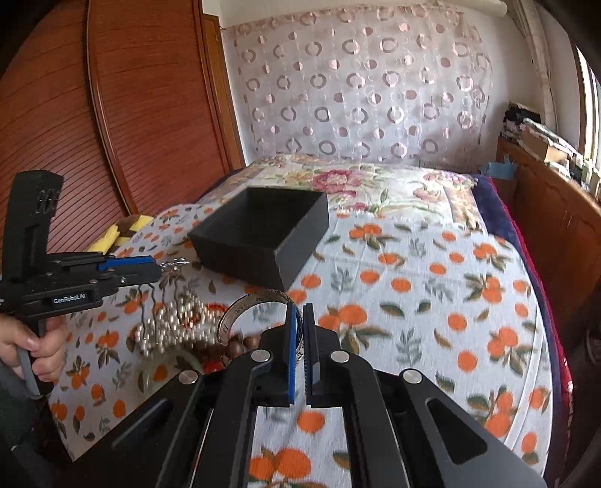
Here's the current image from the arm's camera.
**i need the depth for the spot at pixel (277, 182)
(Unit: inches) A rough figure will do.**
Roughly 46 in.

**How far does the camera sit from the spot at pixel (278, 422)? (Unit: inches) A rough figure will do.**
It's about 5 in away.

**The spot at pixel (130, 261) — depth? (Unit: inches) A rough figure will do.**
Approximately 7 in.

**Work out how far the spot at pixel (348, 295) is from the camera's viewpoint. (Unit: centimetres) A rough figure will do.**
It's about 22 cm away.

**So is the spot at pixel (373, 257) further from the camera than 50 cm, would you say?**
No.

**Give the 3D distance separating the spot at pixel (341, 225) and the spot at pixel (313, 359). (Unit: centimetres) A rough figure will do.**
~26 cm

